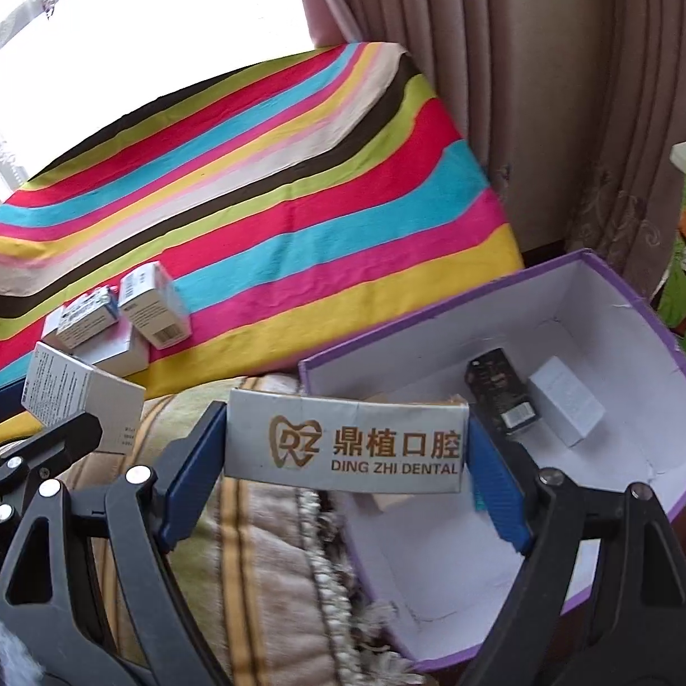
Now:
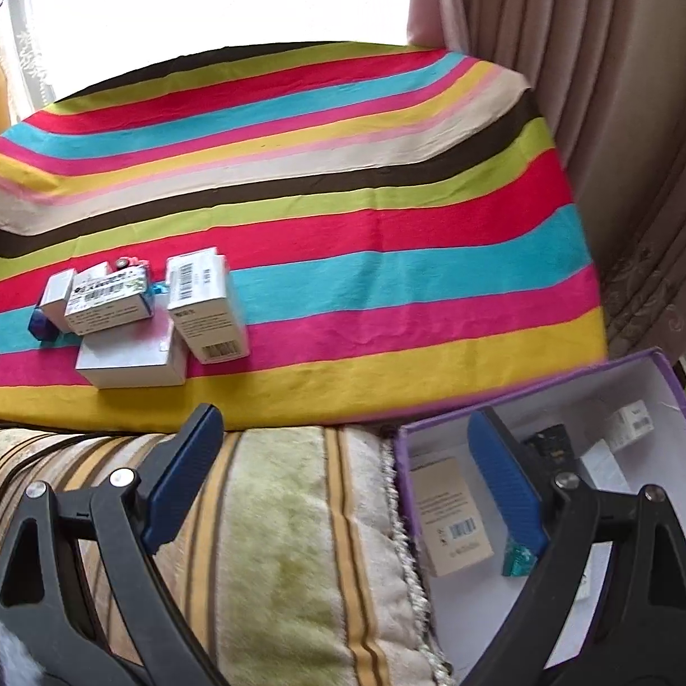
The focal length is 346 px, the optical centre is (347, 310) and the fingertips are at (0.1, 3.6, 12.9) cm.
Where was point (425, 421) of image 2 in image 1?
[319, 354]
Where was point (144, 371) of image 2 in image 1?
[113, 361]
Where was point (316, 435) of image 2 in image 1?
[237, 381]
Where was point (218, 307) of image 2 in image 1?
[152, 297]
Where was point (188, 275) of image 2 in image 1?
[130, 281]
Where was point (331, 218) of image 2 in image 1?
[255, 216]
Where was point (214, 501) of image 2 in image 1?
[143, 435]
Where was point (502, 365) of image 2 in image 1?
[400, 297]
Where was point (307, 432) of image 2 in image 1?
[232, 380]
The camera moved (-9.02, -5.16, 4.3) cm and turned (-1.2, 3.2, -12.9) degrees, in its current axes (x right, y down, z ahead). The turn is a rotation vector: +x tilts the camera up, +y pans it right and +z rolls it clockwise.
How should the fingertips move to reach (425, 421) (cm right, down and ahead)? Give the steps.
Same point in image 1: (319, 354)
Lens distortion: small
Corrected for the turn = (319, 354) rotated by (1.2, -3.2, 12.9) degrees = (291, 337)
Shift in x = 291 - 425 = -134 px
Pixels from centre = 291 - 347 = -56 px
Depth = (focal length · move right - pixels from centre · move ahead) / shift = (346 · (-9.02) - (-56) · 4.3) / (-134) = (-3120.92 - (-240.8)) / (-134) = -2880.12 / (-134) = 21.5 cm
Right of the camera ≈ 5.2 cm
Down from the camera ≈ 7.3 cm
From the fingertips = (right, down, depth) - fingertips = (5.2, 7.3, 21.5) - (0.1, 3.6, 12.9) = (5.1, 3.7, 8.6) cm
Between the fingers? no
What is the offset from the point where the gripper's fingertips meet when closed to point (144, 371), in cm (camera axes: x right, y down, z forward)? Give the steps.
Same point in image 1: (113, 361)
Lens distortion: too large to triangulate
Depth by eye ≈ 20.9 cm
Right of the camera ≈ -14.2 cm
Down from the camera ≈ 4.2 cm
From the fingertips = (right, down, depth) - fingertips = (-14.2, 4.2, 20.9) - (0.1, 3.6, 12.9) = (-14.3, 0.6, 8.0) cm
Between the fingers? no
